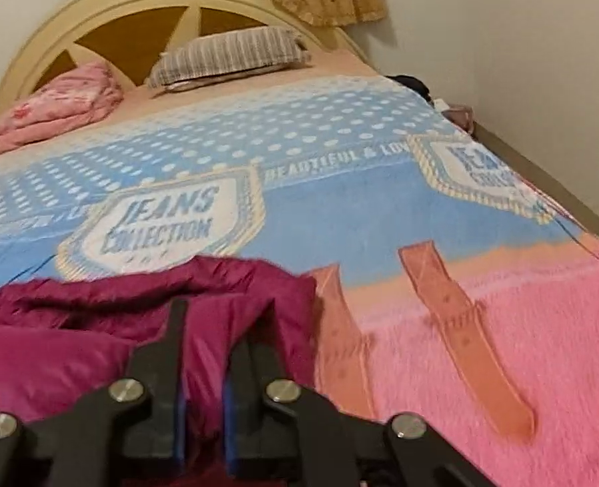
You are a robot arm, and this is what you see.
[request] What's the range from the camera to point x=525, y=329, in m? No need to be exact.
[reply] 0.34 metres.
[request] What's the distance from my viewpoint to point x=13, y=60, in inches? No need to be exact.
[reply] 59 inches.
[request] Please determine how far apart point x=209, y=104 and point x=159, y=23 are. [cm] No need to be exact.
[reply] 73 centimetres.
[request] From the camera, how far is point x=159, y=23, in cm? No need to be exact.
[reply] 155 centimetres.
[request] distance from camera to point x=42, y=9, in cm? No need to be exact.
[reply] 143 centimetres.
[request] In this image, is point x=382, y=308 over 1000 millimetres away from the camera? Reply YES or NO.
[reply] NO.
